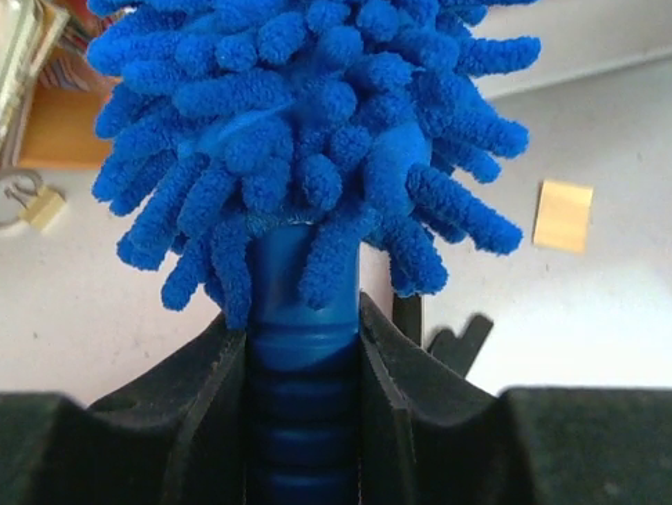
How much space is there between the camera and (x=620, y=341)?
536 millimetres

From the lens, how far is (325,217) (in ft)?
0.350

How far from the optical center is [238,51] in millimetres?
98

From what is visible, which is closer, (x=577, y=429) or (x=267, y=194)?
(x=577, y=429)

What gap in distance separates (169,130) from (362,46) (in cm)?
4.2

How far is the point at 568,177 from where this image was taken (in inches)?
24.43

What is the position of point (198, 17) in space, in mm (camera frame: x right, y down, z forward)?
(-28, -48, 107)

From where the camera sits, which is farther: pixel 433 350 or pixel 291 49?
pixel 433 350

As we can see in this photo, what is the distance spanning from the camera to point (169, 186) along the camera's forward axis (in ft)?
0.356

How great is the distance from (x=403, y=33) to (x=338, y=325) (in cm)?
5.9

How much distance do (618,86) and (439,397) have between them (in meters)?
0.709

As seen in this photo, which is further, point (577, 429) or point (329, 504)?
point (329, 504)

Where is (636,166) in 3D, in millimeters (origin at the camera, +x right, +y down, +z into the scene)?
(335, -96, 615)

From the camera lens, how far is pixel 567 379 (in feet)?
1.726

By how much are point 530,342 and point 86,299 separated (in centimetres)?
49.4

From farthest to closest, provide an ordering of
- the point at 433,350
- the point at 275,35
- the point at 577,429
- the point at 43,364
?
the point at 43,364 → the point at 433,350 → the point at 275,35 → the point at 577,429

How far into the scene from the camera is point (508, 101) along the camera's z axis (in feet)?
2.224

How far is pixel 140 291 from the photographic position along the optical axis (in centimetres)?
62.4

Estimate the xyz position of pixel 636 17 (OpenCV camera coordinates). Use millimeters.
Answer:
(303, -237, 552)

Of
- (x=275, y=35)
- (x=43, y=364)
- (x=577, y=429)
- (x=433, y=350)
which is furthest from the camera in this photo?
(x=43, y=364)

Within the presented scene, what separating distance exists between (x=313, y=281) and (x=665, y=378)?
525 millimetres

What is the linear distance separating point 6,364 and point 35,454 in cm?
68.4

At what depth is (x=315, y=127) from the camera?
101 mm
